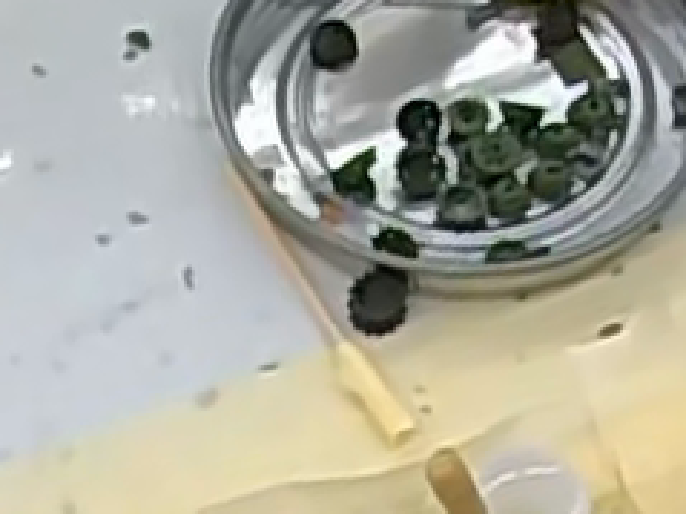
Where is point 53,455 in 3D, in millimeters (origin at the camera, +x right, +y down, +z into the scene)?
(-42, 29, 264)

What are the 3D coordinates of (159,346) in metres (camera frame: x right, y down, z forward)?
(-0.028, 0.013, 0.273)

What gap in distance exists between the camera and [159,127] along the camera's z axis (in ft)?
0.970

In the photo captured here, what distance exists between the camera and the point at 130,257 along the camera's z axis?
0.283m

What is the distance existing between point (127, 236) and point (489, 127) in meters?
0.060

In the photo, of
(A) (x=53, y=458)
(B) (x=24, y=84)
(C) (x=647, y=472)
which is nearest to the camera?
(C) (x=647, y=472)

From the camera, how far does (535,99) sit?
294 mm

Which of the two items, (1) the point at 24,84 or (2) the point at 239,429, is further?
(1) the point at 24,84

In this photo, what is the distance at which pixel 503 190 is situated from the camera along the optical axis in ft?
0.932

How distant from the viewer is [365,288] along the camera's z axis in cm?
27.0

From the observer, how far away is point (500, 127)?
290 millimetres

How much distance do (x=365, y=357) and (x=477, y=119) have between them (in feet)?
0.156

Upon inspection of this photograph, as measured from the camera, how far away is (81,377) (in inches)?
10.66

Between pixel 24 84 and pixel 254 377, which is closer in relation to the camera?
pixel 254 377

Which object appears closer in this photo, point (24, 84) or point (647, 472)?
point (647, 472)

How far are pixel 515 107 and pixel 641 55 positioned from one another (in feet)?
0.081

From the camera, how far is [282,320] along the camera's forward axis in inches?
10.78

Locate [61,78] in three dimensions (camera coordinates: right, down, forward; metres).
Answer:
(-0.047, -0.029, 0.303)

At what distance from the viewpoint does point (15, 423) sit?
0.877 ft

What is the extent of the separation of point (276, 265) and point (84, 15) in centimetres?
6.3

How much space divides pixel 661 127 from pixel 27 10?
4.32 inches

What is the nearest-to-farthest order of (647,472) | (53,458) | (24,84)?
(647,472)
(53,458)
(24,84)

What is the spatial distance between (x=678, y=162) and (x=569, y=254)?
25 mm
